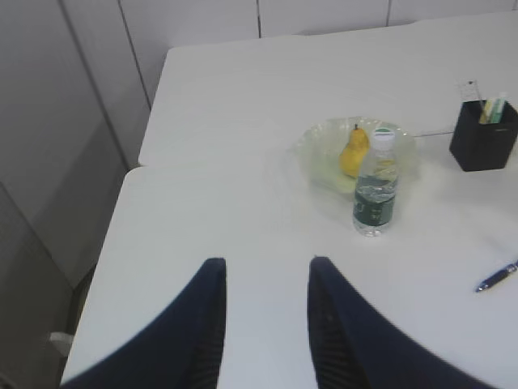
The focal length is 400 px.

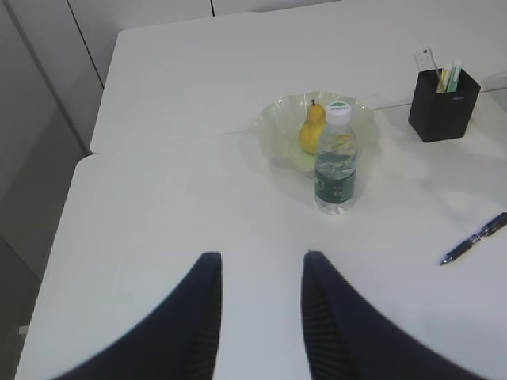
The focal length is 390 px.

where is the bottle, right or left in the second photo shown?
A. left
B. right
B. right
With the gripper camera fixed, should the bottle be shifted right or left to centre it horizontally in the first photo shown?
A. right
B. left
B. left
